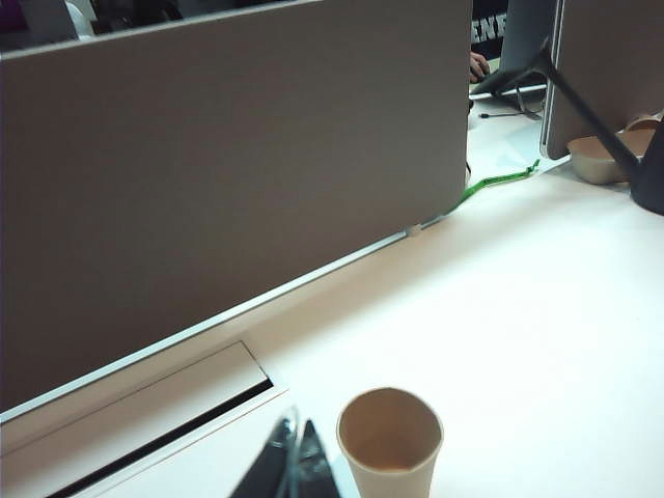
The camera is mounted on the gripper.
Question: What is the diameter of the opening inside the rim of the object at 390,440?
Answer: approx. 6.6 centimetres

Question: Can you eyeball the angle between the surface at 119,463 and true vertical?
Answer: approx. 90 deg

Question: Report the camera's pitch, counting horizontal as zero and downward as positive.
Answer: approx. 32 deg

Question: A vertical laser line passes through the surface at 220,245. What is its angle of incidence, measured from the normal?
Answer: approx. 87 deg

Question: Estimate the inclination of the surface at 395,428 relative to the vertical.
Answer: approx. 10 deg

